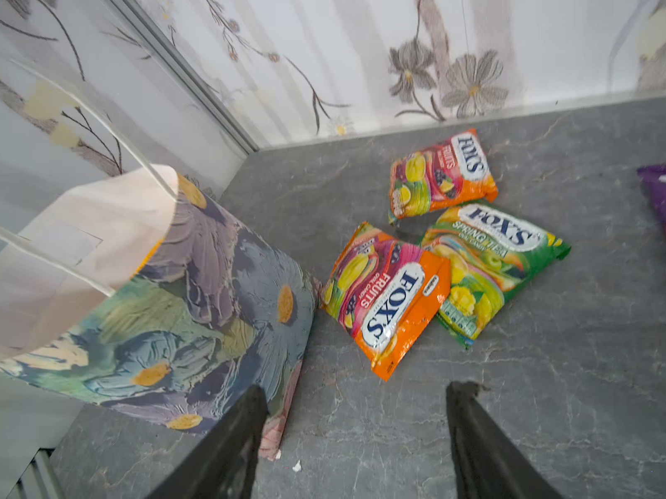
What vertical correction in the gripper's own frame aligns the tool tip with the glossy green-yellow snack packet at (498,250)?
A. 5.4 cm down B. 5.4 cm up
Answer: A. 5.4 cm down
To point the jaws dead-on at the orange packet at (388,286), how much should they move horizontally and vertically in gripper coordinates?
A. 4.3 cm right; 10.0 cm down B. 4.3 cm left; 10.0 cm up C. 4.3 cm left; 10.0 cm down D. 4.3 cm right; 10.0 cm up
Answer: A. 4.3 cm right; 10.0 cm down
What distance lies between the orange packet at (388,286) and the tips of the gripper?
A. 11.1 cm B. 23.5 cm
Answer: B. 23.5 cm
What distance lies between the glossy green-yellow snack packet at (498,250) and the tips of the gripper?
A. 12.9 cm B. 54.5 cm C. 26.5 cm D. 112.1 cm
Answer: C. 26.5 cm
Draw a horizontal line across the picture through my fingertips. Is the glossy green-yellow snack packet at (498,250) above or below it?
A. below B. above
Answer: B. above
